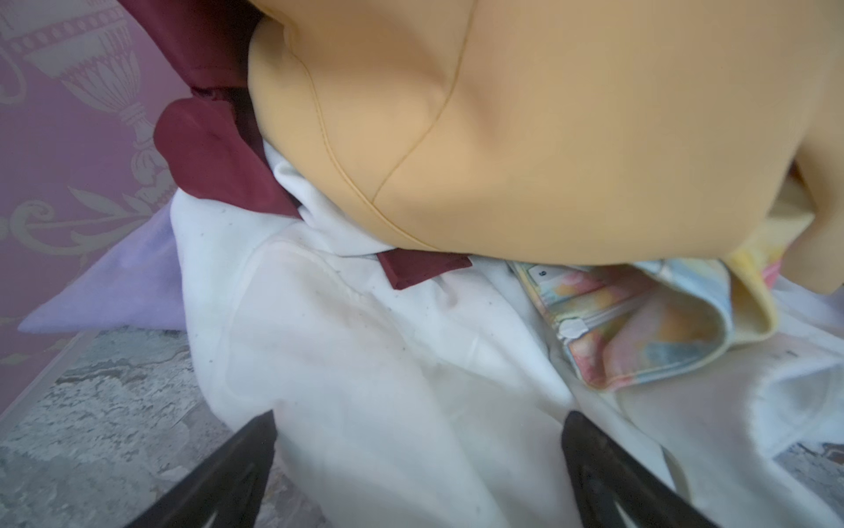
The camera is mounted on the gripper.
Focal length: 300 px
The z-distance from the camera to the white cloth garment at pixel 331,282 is 0.118 m.
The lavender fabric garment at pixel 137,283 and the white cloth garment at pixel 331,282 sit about 0.133 m from each other.
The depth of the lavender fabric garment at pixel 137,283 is 0.167 m.
